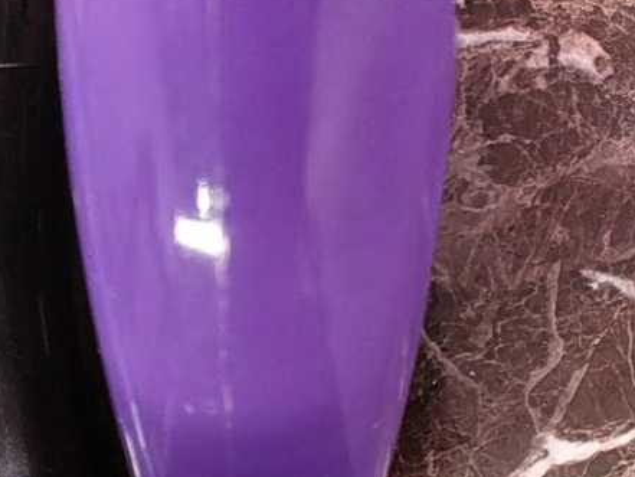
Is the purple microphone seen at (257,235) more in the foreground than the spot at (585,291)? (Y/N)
Y.
